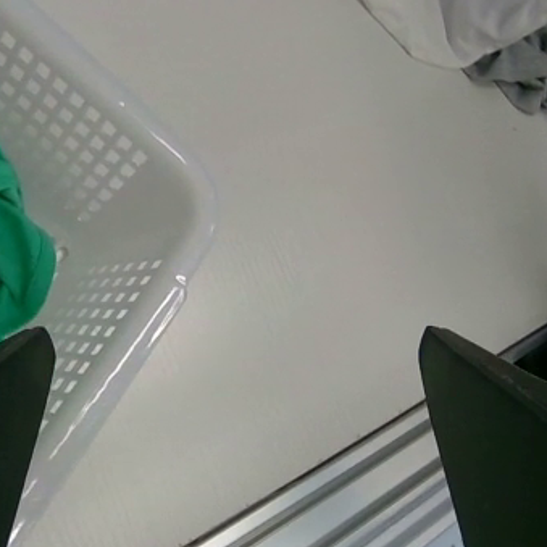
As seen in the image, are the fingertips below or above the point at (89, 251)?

below

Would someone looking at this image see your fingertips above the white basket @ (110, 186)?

no

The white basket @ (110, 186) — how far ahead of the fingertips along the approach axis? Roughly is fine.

about 16 cm

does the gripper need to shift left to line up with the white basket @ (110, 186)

yes

